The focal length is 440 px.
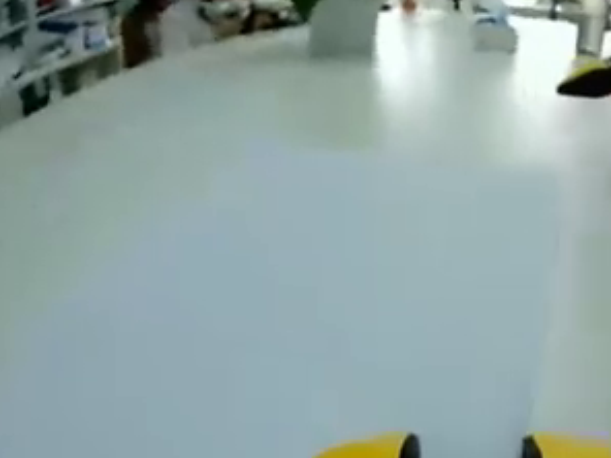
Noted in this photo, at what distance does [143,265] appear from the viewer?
0.813 ft

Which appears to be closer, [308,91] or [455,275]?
[455,275]

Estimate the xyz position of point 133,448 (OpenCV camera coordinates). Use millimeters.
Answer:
(-73, 78, 144)

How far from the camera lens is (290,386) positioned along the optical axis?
6.39 inches

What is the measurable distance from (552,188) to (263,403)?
24.6cm

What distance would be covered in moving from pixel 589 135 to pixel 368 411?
0.376m

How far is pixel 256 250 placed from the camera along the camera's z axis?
0.244 m

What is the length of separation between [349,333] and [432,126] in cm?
28.1

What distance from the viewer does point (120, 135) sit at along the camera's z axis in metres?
0.527

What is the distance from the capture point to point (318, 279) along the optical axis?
0.216 meters

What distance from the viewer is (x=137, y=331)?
0.198 metres

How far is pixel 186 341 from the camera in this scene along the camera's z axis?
0.623 feet

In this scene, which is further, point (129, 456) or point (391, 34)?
point (391, 34)

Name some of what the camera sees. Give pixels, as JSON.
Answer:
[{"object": "white tabletop", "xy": [50, 302]}]

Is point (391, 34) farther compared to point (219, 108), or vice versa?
point (391, 34)

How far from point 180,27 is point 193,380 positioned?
1.675 metres

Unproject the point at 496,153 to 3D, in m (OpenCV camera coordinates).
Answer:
(0.155, -0.065, 0.333)

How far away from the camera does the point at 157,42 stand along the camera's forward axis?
1.565 m
